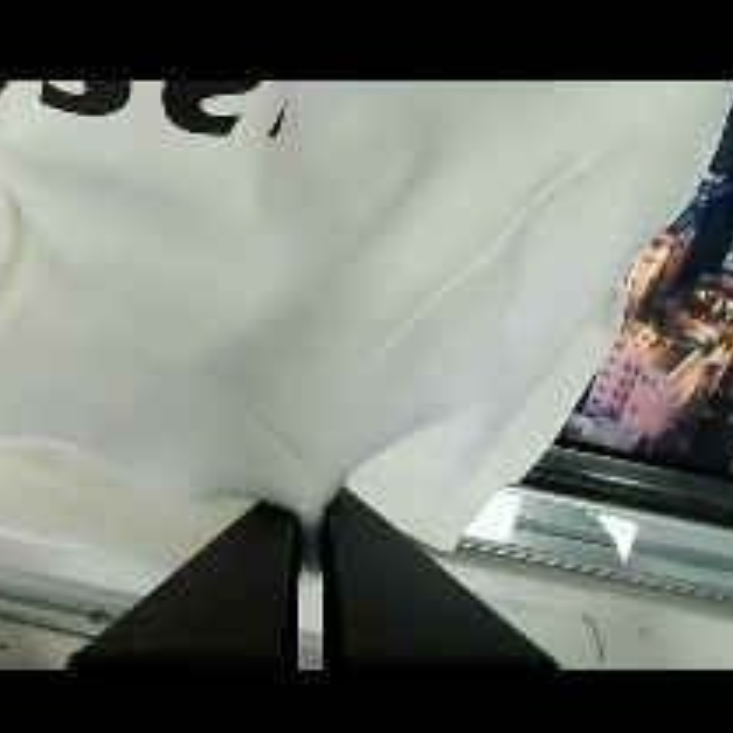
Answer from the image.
Query: Depth reading at point x=713, y=384? Answer in a sentence.
Result: The z-distance from the camera to point x=713, y=384 is 363 mm.
Query: Could you work out the distance between point x=629, y=562 and point x=731, y=433? Answer in a sentence.
Result: From point x=629, y=562 to point x=731, y=433 it is 80 mm.
Query: Point x=626, y=352 to point x=713, y=384, how far? Tell me briefly.
Result: Straight-line distance, point x=626, y=352 to point x=713, y=384: 40 mm.
Query: What's the z-distance of point x=731, y=433 from the camera? Answer in a sentence.
Result: From the lens, point x=731, y=433 is about 372 mm away.
Query: Judging from the image, how far is point x=489, y=524 from point x=692, y=552? Answer in a sentence.
Result: The distance from point x=489, y=524 to point x=692, y=552 is 97 mm.
Query: what depth is point x=643, y=471 at
Answer in a sentence.
Result: The depth of point x=643, y=471 is 383 mm.
Query: What is the depth value of point x=489, y=524? Answer in a sentence.
Result: The distance between the lens and point x=489, y=524 is 399 mm.
Query: What's the distance from my viewpoint to point x=629, y=562? Answer in a sentence.
Result: From the viewpoint of this photo, point x=629, y=562 is 401 mm away.
